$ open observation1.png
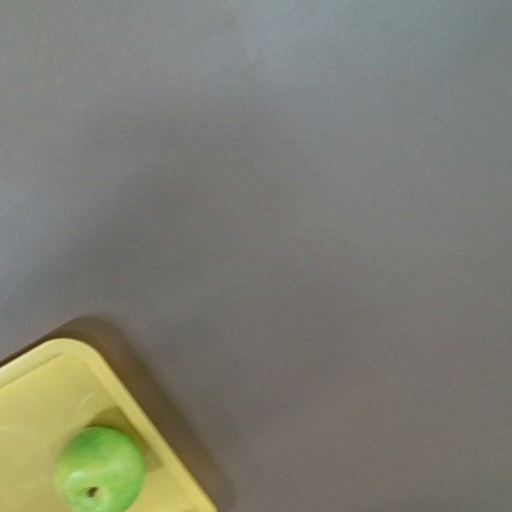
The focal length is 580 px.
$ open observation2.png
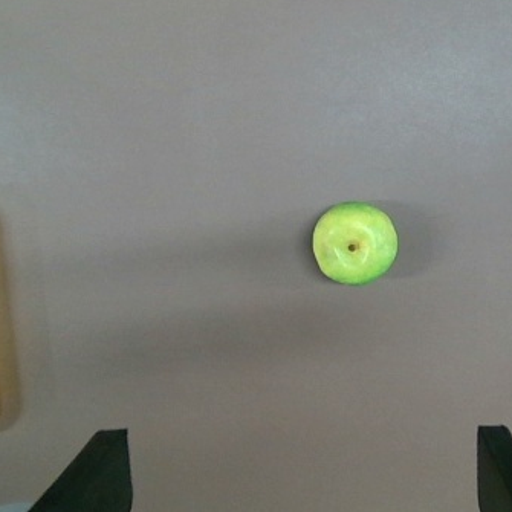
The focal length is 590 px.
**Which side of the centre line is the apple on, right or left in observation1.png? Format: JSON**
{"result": "left"}

